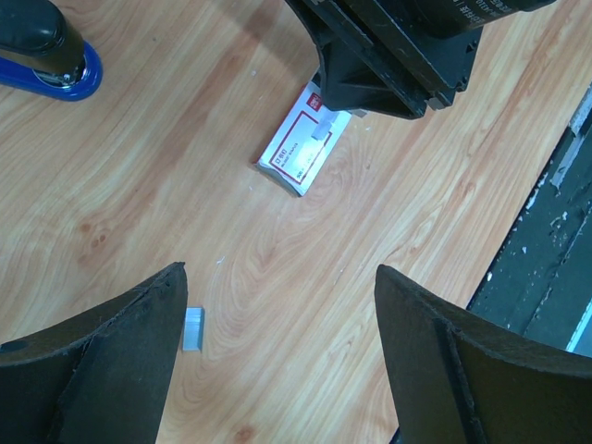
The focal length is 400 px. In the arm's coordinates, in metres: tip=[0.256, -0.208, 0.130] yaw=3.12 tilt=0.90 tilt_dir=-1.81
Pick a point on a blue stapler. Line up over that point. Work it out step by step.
Blue stapler: pixel (7, 42)
Where the gripper would land: (229, 246)
Gap right in the image ≈ -0.108 m
Gap up in the image ≈ 0.094 m
Image right, in the arm's axes = (cos(yaw), sin(yaw)) = (cos(3.12), sin(3.12)) = (-1.000, 0.022)
Image up, in the arm's axes = (-sin(yaw), cos(yaw)) = (-0.022, -1.000)
Move = gap right × image right + gap up × image up = -0.108 × (-1.000, 0.022) + 0.094 × (-0.022, -1.000) = (0.106, -0.096) m
Goal = tip + move = (0.256, -0.208) + (0.106, -0.096) = (0.362, -0.304) m
Length of the move = √(0.106² + (-0.096)²) = 0.143 m
Lined up already (within 0.02 m)? 0.143 ≥ 0.02, so no
